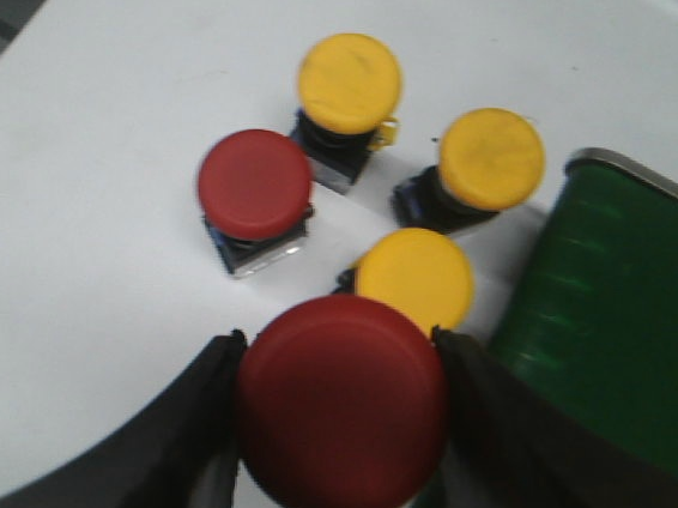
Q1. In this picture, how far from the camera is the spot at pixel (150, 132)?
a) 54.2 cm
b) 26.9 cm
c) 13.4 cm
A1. b

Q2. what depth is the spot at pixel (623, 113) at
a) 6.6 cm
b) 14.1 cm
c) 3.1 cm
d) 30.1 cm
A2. d

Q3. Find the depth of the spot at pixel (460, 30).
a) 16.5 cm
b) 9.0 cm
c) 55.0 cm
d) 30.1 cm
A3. d

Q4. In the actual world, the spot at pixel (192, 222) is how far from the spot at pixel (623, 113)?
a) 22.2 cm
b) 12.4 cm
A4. a

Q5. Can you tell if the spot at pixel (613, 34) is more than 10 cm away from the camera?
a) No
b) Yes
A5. b

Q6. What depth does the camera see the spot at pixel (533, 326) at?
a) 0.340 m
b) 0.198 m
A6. b

